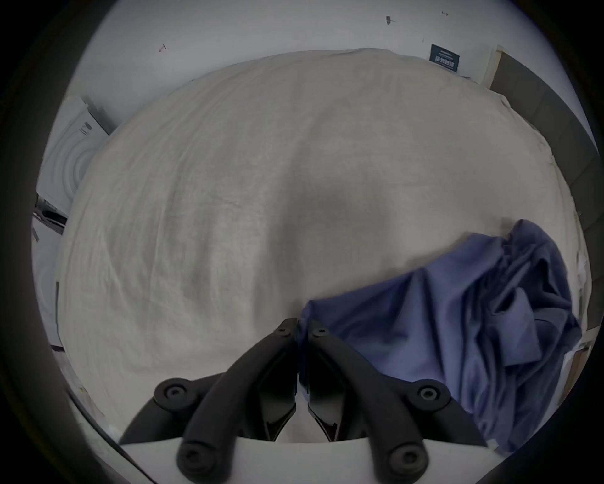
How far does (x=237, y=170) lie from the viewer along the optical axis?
6.37 inches

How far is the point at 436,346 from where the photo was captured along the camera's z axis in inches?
3.63

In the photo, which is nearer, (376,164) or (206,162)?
(376,164)

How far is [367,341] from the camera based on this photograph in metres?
0.101

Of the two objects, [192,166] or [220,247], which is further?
[192,166]

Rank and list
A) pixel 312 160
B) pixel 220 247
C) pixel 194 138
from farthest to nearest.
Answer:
pixel 194 138 > pixel 312 160 > pixel 220 247

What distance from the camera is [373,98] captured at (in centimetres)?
19.5

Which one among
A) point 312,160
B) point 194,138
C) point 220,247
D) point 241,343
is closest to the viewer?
point 241,343

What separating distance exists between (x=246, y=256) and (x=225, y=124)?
202mm

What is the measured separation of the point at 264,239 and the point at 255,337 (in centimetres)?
7.3

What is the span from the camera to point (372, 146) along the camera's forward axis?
6.19 inches

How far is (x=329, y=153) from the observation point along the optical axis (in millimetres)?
157

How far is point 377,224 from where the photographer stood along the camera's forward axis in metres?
0.130

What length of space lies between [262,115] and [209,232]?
0.172m

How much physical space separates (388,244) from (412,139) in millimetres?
141

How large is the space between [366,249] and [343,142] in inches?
4.48

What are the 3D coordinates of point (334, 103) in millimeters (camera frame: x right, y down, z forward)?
(44, -190, 193)

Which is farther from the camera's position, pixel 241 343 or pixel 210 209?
pixel 210 209

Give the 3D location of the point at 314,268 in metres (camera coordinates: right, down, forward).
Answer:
(0.009, 0.018, 0.124)

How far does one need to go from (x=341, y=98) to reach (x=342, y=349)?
0.947 feet

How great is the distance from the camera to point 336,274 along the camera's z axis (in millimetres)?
121

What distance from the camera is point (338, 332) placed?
0.105 metres

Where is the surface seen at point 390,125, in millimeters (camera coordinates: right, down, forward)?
(106, -141, 168)
